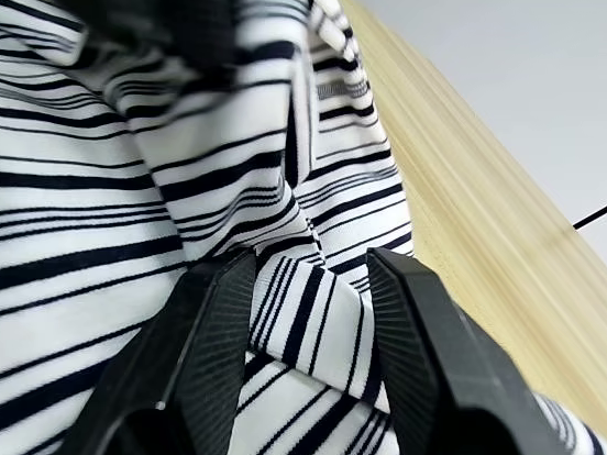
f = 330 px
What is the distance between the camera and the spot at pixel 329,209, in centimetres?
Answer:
The depth is 13.5cm.
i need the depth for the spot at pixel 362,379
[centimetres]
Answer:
9.7cm.
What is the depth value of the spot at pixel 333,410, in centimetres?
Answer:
9.2cm.
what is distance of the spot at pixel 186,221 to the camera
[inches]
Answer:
The depth is 3.7in.
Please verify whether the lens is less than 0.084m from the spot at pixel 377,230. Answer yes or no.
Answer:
no
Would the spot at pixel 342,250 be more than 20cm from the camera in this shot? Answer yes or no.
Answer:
no
